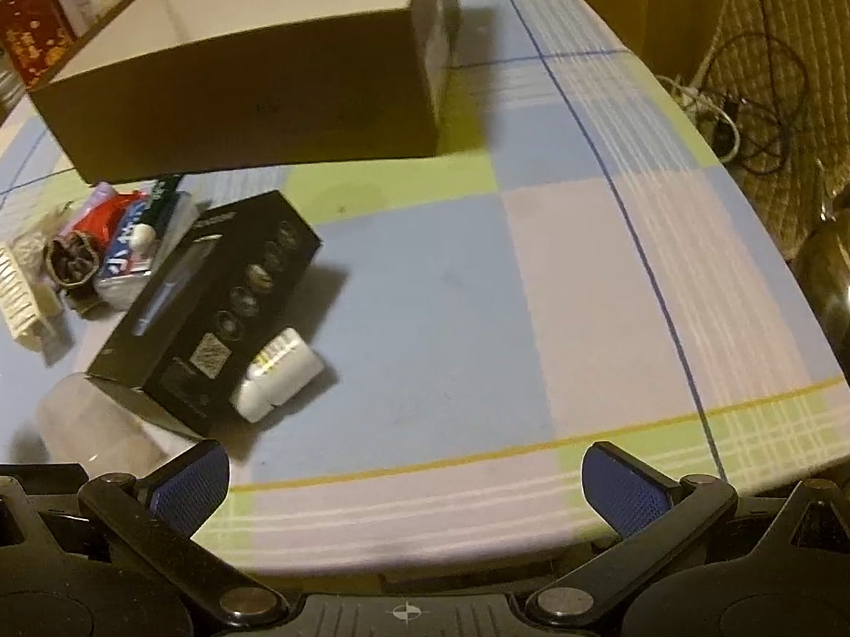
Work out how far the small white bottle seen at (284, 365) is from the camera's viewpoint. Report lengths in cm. About 25.8 cm
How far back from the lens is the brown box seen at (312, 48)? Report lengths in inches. About 12.0 in
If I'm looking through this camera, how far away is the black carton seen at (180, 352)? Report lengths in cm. About 22.6 cm
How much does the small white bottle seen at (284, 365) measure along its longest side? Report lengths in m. About 0.047 m
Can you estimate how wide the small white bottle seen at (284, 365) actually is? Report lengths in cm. About 2.7 cm
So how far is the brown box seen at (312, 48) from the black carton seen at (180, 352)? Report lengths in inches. About 8.1 in
